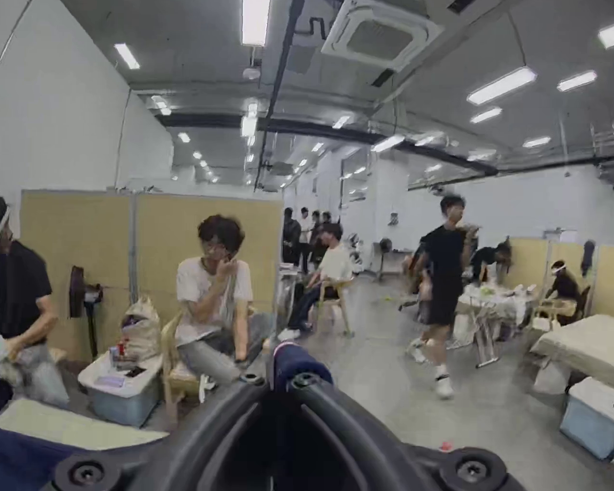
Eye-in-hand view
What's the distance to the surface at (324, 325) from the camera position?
Close to 3.4 m.
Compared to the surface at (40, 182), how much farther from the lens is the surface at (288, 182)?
That's about 5.6 m.
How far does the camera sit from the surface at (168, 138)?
Depth: 5.0 m.
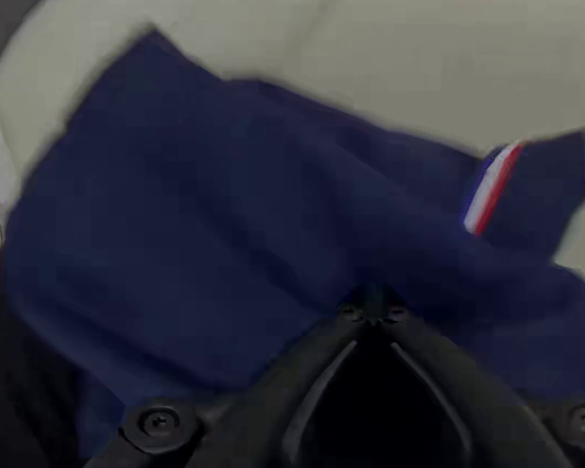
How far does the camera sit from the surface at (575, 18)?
Depth: 0.1 m.
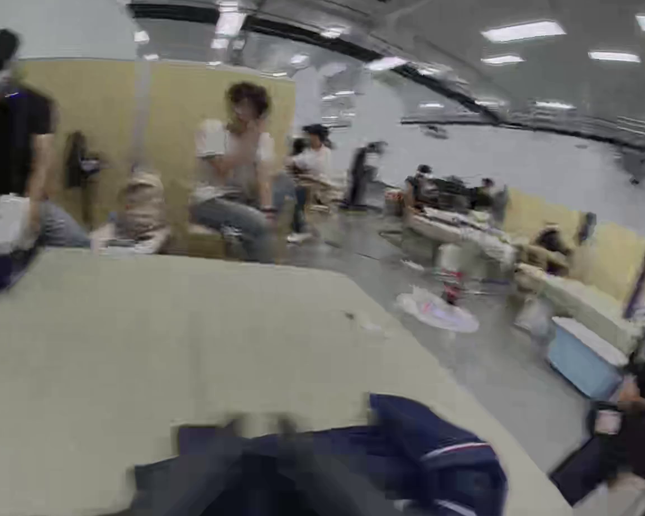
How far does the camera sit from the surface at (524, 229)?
Depth: 4.8 m.
